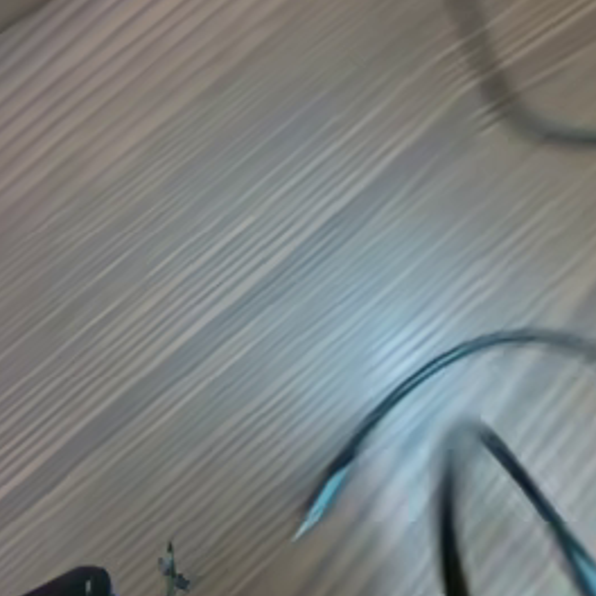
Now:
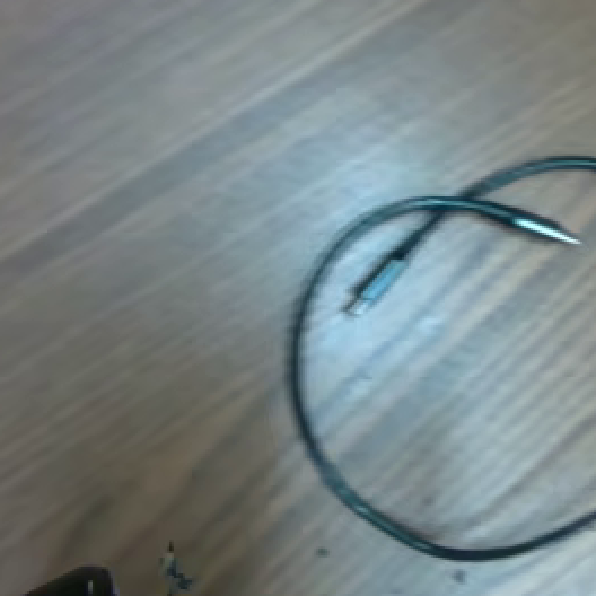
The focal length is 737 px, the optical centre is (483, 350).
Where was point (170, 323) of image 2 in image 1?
[123, 560]
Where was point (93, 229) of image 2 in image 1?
[44, 482]
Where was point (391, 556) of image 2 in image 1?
out of view
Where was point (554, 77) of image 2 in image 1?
[461, 262]
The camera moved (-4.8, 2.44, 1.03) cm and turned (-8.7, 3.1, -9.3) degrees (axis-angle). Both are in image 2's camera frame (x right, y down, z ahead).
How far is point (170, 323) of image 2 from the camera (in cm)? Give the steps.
Same point in image 1: (123, 560)
Lens distortion: small
Corrected for the turn = (123, 560) rotated by (8.7, -3.1, 9.3) degrees = (62, 384)
Shift in x = 62 - 170 = -108 px
Pixels from centre = 62 - 483 = -421 px
Depth = (focal length · move right - pixels from centre · move ahead) / shift = (737 · (-4.8) - (-421) · 1.03) / (-108) = (-3537.6 - (-433.63)) / (-108) = -3103.97 / (-108) = 28.7 cm
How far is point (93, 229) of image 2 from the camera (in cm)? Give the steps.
Same point in image 1: (44, 482)
Lens distortion: small
Corrected for the turn = (44, 482) rotated by (8.7, -3.1, 9.3) degrees = (-15, 294)
Shift in x = -15 - 93 = -108 px
Pixels from centre = -15 - 483 = -498 px
Depth = (focal length · move right - pixels from centre · move ahead) / shift = (737 · (-4.8) - (-498) · 1.03) / (-108) = (-3537.6 - (-512.94)) / (-108) = -3024.66 / (-108) = 28.0 cm
